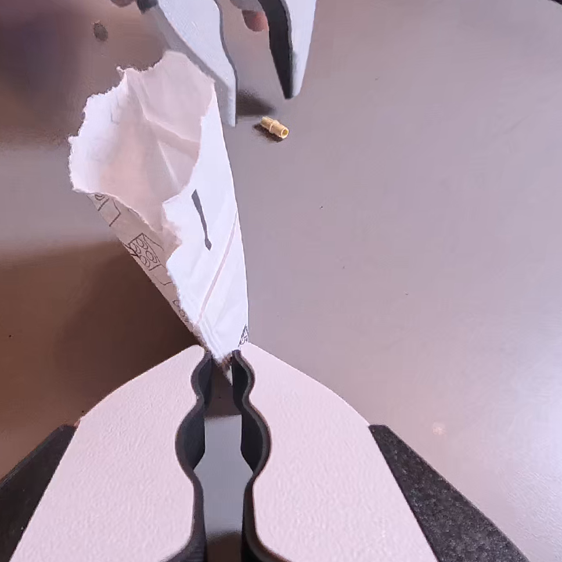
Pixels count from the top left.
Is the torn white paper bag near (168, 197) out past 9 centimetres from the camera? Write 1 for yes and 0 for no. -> 1
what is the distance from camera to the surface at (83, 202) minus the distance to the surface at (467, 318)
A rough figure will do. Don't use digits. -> four centimetres
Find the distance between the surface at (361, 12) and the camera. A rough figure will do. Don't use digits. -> thirty centimetres
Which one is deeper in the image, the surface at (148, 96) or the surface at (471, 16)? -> the surface at (471, 16)
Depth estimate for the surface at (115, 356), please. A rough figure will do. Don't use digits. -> seventeen centimetres
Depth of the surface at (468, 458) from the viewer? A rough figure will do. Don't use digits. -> fifteen centimetres
